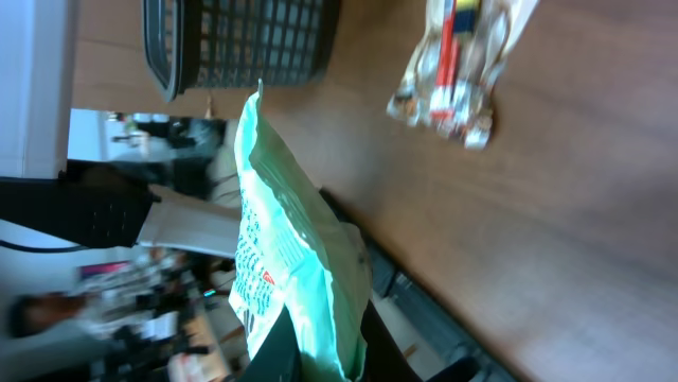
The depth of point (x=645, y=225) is 293 millimetres.
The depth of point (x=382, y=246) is 575 millimetres.
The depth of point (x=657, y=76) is 281 millimetres.
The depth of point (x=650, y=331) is 296 millimetres.
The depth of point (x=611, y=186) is 311 millimetres.
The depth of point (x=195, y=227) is 397 millimetres.
